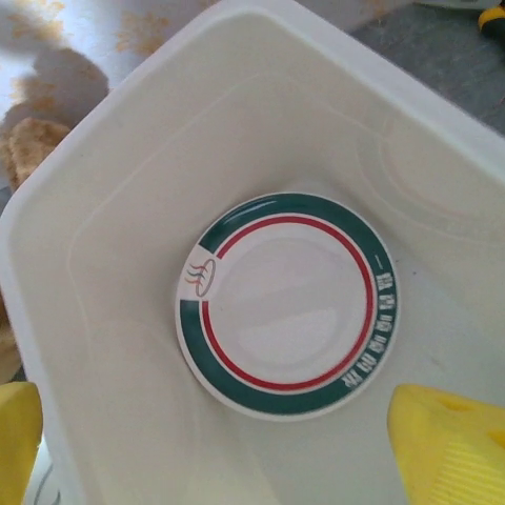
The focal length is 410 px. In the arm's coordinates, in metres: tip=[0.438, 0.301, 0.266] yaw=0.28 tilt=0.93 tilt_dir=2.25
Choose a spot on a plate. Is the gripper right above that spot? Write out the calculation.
Plate: at (285, 303)
Where the gripper would land: (374, 408)
Offset right in the picture ≈ -0.056 m
Offset up in the picture ≈ 0.081 m
Picture right, in the arm's axes = (cos(yaw), sin(yaw)) = (cos(0.28), sin(0.28)) = (0.961, 0.276)
Picture up, in the arm's axes = (-sin(yaw), cos(yaw)) = (-0.276, 0.961)
Move = offset right × picture right + offset up × picture up = -0.056 × (0.961, 0.276) + 0.081 × (-0.276, 0.961) = (-0.076, 0.062) m
New position = tip + move = (0.438, 0.301) + (-0.076, 0.062) = (0.362, 0.363) m
Distance to move = √((-0.076)² + 0.062²) = 0.098 m
Lined up (within 0.02 m)? 0.098 ≥ 0.02, so no
